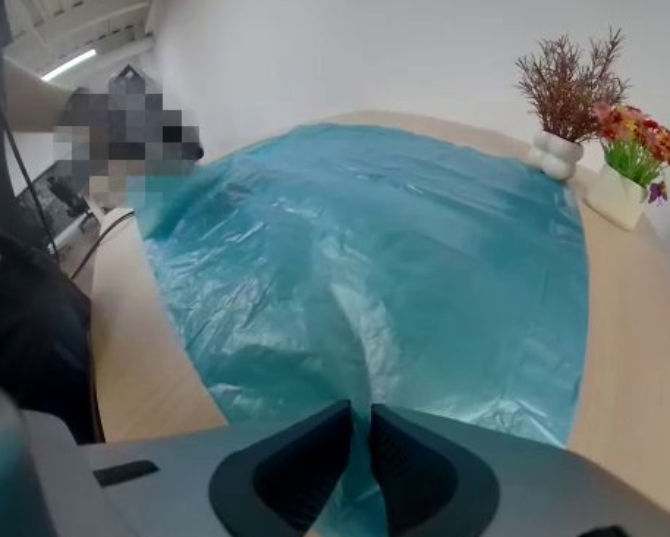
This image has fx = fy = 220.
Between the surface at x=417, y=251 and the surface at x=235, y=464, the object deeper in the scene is the surface at x=417, y=251.
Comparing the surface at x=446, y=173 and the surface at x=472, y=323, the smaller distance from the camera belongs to the surface at x=472, y=323.
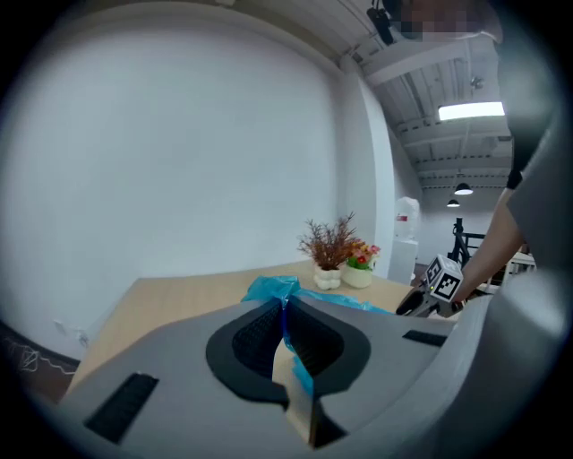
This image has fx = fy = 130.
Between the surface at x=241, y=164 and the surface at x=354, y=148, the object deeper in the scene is the surface at x=354, y=148.
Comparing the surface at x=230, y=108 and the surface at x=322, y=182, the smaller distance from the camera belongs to the surface at x=230, y=108.
